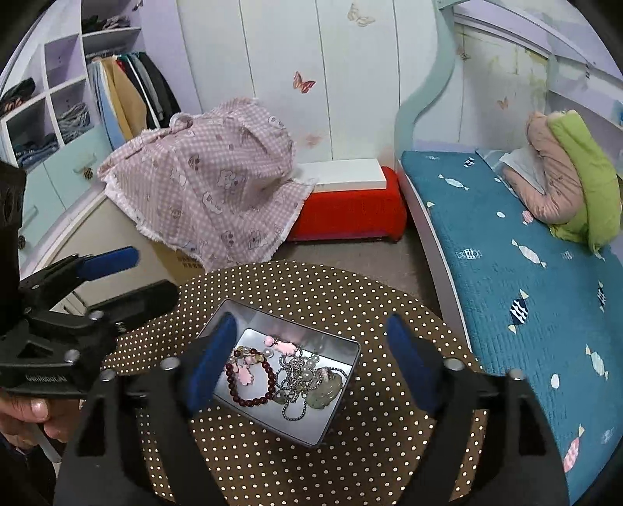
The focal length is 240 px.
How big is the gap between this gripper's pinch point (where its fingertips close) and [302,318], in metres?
0.158

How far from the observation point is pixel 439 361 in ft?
0.247

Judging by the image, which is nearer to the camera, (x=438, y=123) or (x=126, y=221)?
(x=126, y=221)

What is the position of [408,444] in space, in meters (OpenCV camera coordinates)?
(0.090, 0.177, 0.156)

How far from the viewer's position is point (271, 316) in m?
0.209

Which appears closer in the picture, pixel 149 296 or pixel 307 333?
pixel 149 296

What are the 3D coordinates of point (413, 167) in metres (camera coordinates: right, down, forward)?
(0.522, -0.437, 1.094)

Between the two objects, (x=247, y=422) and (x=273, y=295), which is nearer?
(x=247, y=422)

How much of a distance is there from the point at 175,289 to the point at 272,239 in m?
0.987

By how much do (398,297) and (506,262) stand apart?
24.71 inches

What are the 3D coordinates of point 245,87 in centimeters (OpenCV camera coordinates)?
(-36.4, -92.0, 106.3)

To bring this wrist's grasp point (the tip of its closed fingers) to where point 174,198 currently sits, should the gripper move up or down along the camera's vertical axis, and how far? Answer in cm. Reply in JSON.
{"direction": "up", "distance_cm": 22.6}

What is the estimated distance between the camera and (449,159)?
112.3cm

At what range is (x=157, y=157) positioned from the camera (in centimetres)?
61.8

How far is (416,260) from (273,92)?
47.55 inches

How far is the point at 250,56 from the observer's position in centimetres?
93.1

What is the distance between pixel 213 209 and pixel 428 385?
31.99 inches

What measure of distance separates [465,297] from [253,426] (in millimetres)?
613

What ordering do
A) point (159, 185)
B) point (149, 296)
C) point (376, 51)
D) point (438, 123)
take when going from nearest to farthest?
1. point (149, 296)
2. point (159, 185)
3. point (376, 51)
4. point (438, 123)

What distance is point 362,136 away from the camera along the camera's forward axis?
1.238 m

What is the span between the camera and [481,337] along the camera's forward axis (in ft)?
1.520

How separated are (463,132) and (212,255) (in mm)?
1485

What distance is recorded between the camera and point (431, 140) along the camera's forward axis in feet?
3.840

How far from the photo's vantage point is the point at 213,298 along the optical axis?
32.1 cm

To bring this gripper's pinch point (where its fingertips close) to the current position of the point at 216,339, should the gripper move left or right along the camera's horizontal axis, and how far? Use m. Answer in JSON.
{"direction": "left", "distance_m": 0.042}

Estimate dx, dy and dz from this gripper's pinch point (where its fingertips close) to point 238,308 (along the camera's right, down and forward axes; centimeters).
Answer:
(-7.3, 1.8, 9.8)

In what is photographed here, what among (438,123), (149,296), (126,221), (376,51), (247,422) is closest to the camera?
(149,296)
